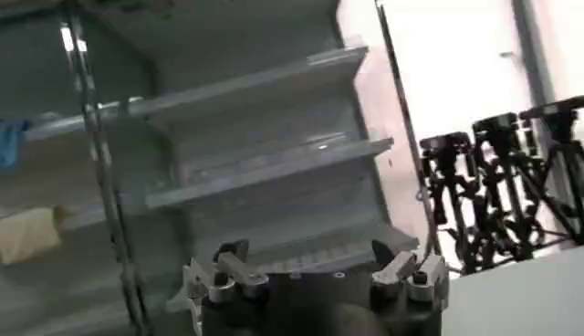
Checking pixel (x=487, y=111) against pixel (x=213, y=159), the one with less depth is pixel (x=213, y=159).
The camera sees pixel (x=406, y=221) at a depth of 143 centimeters.
Pixel (x=334, y=221) is at a depth of 140 centimeters.
The camera is separated from pixel (x=348, y=171) by 141 centimeters.
Pixel (x=262, y=160) has a depth from the camera of 143 centimeters.
From the viewpoint of this photo, pixel (x=569, y=215) is 132 centimeters away.
